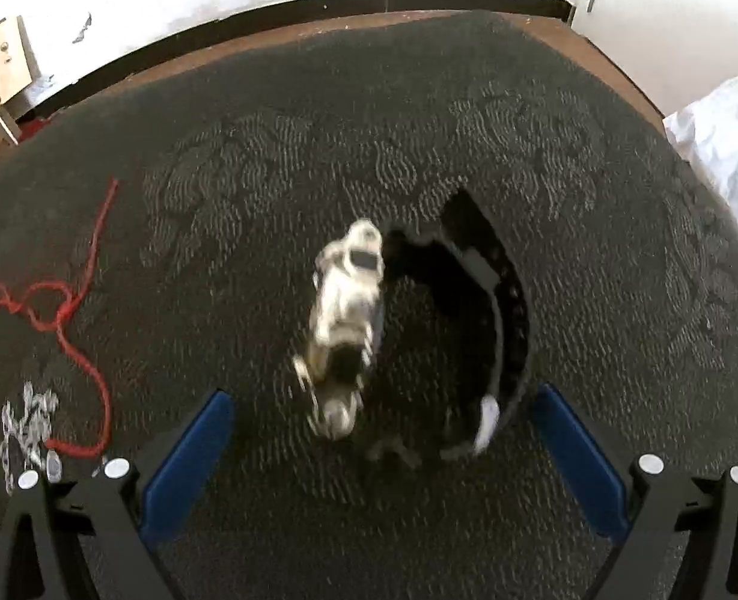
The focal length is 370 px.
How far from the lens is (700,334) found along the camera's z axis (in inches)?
4.48

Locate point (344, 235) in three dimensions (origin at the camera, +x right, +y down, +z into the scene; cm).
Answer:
(-1.0, -2.5, 14.0)

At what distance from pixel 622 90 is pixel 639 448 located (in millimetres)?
1344

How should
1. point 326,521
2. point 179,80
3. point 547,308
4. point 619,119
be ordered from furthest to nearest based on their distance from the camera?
1. point 179,80
2. point 619,119
3. point 547,308
4. point 326,521

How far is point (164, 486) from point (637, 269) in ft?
0.599

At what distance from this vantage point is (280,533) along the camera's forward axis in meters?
0.098

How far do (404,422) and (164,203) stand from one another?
14.4cm

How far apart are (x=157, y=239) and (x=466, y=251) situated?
0.431ft

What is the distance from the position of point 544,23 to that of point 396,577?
1731mm

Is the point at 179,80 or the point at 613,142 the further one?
the point at 179,80

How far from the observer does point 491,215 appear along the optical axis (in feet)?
0.464

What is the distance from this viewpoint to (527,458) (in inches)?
4.08

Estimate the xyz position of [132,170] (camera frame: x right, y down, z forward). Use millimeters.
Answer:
(-134, -71, 166)

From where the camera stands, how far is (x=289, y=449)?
109 mm

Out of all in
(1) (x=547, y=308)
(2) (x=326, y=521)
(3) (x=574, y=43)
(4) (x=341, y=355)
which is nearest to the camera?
(4) (x=341, y=355)

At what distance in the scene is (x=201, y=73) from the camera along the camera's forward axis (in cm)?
20.5

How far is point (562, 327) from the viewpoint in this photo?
0.396ft

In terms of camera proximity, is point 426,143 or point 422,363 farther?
point 426,143

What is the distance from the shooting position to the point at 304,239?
14.0 centimetres

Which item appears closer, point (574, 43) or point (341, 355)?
point (341, 355)

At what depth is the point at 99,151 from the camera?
179mm

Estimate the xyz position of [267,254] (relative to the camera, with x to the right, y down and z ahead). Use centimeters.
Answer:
(-3.9, -1.7, 13.8)

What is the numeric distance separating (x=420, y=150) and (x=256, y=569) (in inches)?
7.08
